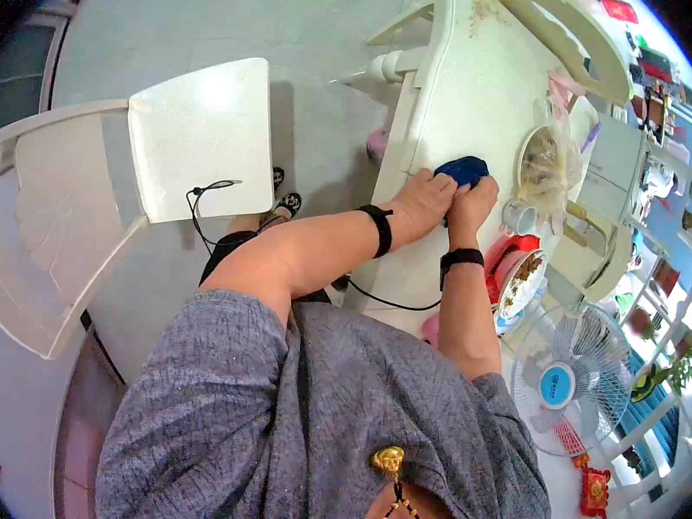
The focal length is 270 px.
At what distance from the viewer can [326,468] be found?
4.49 inches

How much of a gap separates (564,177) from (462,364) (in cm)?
44.3

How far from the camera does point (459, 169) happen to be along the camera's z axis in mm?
437

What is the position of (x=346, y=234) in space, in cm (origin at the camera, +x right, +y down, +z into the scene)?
(0.0, -2.8, 30.2)

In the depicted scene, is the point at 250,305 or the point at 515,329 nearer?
the point at 250,305

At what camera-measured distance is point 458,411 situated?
20.0 centimetres

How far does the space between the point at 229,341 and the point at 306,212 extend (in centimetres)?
102.9

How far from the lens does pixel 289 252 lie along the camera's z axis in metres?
0.245

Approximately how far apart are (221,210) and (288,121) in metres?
0.530

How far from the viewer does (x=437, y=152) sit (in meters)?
0.419

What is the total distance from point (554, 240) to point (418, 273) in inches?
20.95

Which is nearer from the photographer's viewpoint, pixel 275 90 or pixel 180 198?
pixel 180 198

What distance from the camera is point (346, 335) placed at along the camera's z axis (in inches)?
9.58

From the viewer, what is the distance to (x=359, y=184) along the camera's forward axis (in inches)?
46.09

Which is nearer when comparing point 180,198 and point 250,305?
point 250,305

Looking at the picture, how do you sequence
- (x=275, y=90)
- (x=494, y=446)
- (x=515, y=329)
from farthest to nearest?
(x=275, y=90) → (x=515, y=329) → (x=494, y=446)

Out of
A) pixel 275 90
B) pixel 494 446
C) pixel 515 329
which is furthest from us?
pixel 275 90

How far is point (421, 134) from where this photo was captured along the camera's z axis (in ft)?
1.310

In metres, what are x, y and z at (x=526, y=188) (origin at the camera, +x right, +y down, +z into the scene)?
(0.378, -0.155, 0.451)

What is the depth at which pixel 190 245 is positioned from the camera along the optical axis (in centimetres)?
115.6

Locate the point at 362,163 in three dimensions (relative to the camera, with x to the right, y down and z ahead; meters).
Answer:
(0.073, -0.433, 1.150)

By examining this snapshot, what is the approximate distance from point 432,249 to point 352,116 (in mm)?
786

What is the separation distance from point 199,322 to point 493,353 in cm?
35.4
